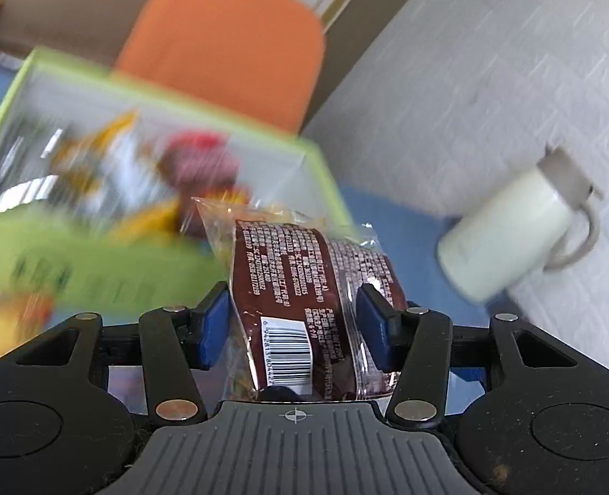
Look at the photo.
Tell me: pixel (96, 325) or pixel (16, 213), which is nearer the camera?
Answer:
pixel (96, 325)
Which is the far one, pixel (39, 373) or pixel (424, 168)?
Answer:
pixel (424, 168)
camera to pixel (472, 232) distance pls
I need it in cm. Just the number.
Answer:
57.8
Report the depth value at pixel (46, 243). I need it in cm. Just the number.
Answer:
18.0
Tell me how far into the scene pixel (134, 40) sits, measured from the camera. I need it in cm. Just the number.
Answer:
54.4
